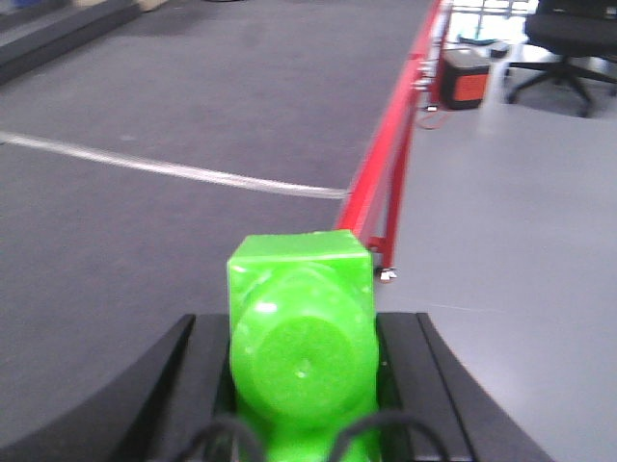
black office chair pixel = (569,38)
point (50,22) z-depth = 1.34 m
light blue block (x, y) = no light blue block visible
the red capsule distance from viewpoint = red capsule not visible
point (248,270) depth estimate = 0.11 m
